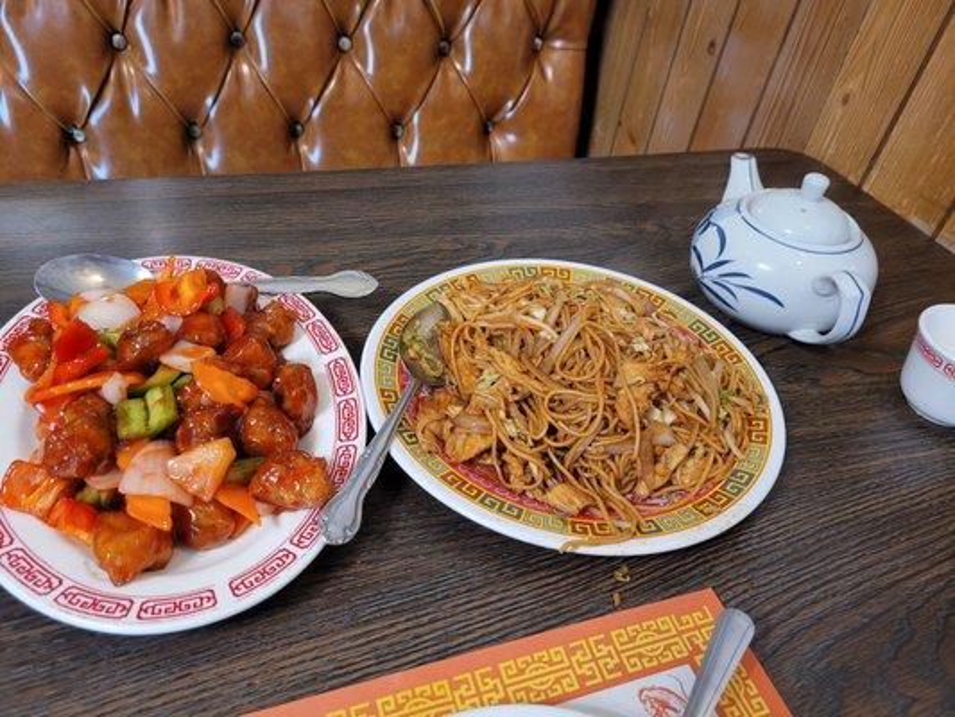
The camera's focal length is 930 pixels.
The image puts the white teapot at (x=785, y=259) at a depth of 61.4 cm.
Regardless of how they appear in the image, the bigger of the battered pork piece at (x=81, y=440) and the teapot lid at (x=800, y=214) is the teapot lid.
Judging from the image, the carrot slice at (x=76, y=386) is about 6.3 cm long.
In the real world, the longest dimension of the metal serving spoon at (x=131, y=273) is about 21.5 cm.
